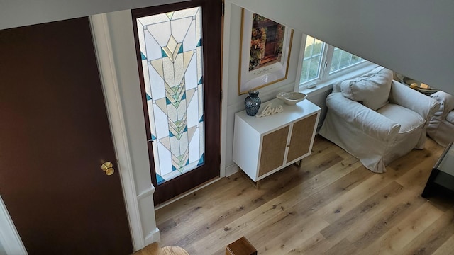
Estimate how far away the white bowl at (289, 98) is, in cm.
339.8
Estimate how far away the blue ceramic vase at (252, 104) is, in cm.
314.2
